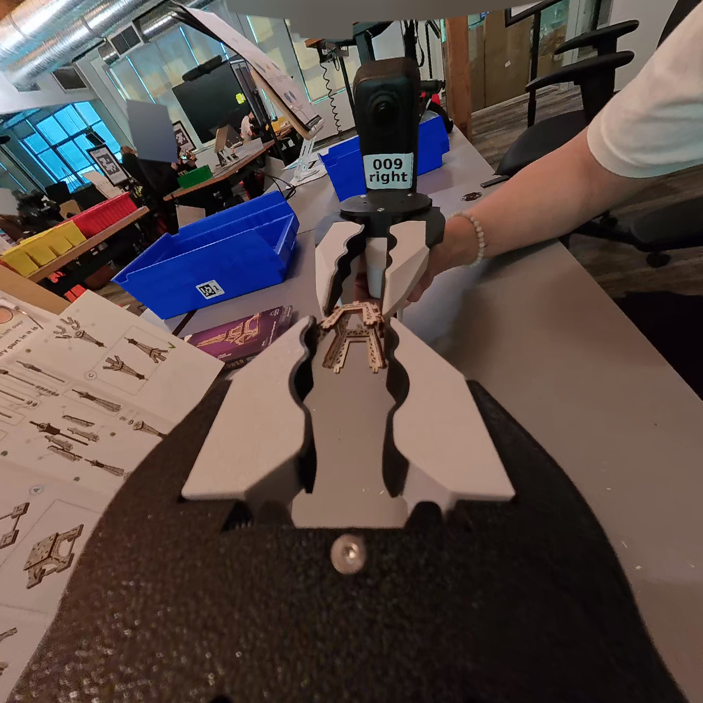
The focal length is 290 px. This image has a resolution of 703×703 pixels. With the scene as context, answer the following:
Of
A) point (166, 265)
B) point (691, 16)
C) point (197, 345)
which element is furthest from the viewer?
point (166, 265)

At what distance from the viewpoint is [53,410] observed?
0.889ft

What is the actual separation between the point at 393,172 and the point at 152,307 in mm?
511

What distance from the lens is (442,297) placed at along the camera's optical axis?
0.35m

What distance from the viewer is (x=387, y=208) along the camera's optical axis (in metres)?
0.23

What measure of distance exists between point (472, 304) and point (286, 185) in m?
1.11

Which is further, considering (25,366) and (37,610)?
(25,366)

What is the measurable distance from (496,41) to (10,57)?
7.18m

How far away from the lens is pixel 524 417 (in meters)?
0.22

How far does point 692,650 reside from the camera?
0.12 meters

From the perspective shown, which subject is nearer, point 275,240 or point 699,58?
point 699,58

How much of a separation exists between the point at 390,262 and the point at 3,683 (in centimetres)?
36.5

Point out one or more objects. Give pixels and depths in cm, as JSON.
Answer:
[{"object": "purple box", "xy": [243, 337], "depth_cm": 39.6}, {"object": "grey counter", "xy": [532, 361], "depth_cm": 24.9}, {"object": "instruction sheet", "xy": [76, 399], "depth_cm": 28.5}, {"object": "blue bin", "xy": [213, 262], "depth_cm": 48.5}]

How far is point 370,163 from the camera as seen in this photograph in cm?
24.2

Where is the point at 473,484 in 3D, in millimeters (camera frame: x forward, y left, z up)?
(65, -27, -29)

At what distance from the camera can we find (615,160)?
29.6cm

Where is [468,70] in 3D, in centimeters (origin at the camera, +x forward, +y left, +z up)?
(294.1, -116.3, 280.6)

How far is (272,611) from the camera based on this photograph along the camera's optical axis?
4.4cm
